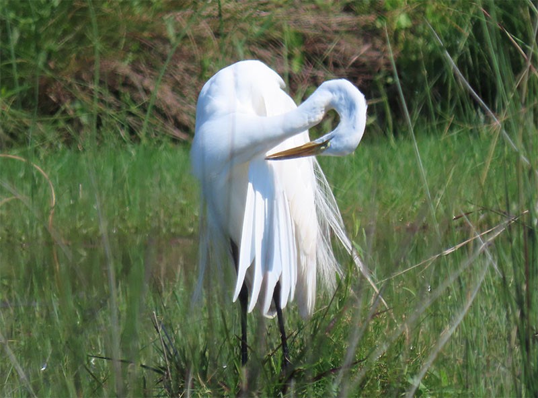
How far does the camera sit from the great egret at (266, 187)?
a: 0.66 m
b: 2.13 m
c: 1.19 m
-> b
